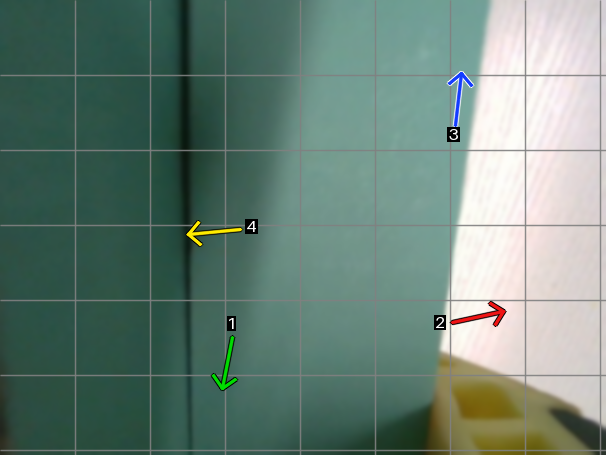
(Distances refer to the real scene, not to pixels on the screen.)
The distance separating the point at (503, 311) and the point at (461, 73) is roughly 14.3 centimeters.
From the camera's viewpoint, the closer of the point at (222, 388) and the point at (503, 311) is the point at (222, 388).
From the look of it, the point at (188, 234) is 5.5 centimeters from the camera.
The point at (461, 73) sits 5.5 centimeters from the camera.
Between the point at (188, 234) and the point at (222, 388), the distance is 2.5 centimeters.
